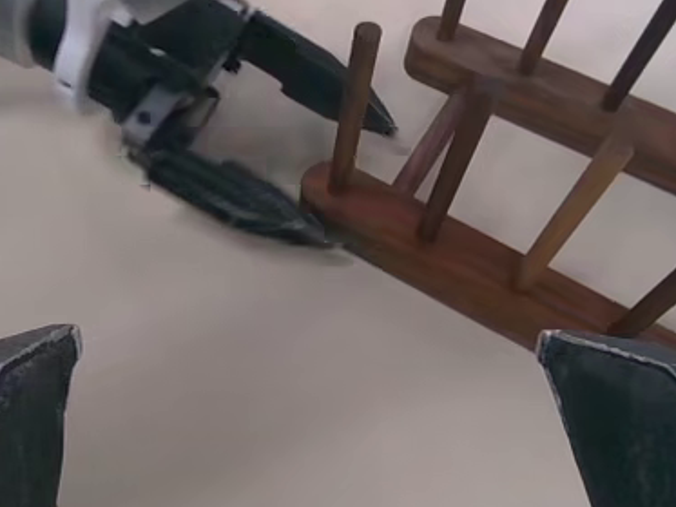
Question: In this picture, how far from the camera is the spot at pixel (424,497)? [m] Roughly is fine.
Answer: 0.23

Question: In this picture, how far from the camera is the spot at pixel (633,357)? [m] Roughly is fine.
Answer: 0.09

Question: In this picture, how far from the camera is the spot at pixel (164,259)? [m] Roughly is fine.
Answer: 0.27

